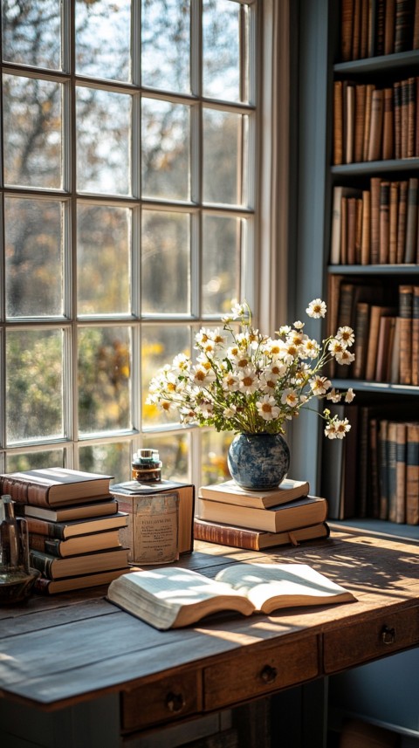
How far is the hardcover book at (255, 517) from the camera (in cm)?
255.5
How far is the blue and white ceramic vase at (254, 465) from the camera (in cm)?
255.5
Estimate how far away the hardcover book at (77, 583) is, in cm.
214.5
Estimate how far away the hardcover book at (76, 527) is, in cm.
216.8
